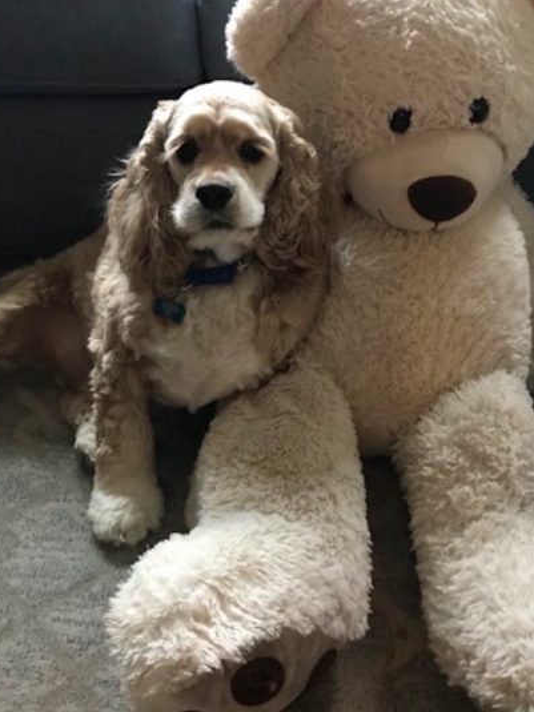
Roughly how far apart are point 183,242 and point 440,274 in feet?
1.19

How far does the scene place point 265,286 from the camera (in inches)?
51.4

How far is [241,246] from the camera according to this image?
1280 millimetres

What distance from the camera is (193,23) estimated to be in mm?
1598

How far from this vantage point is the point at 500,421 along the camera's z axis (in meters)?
1.24

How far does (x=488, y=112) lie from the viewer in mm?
1264

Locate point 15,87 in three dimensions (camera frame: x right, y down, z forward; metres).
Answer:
(-0.45, -0.48, 1.67)

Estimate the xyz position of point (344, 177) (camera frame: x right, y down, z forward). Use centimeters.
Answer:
(11, -26, 135)

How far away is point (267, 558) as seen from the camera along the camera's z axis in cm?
109

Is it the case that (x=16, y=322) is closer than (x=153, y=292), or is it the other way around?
(x=153, y=292)

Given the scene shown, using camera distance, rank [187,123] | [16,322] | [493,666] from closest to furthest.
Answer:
[493,666] → [187,123] → [16,322]

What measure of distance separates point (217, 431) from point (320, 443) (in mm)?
153

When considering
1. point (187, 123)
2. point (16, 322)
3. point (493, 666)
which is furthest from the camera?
point (16, 322)

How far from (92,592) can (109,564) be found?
2.0 inches

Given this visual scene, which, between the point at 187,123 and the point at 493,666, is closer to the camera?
the point at 493,666

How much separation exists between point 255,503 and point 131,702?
0.93ft

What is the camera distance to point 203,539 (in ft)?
3.68

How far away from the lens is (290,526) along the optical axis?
115cm

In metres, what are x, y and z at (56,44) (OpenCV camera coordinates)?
(-0.36, -0.53, 1.60)

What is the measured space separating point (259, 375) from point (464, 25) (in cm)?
55

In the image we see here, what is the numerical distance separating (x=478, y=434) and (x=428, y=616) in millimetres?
252

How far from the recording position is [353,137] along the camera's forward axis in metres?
1.28
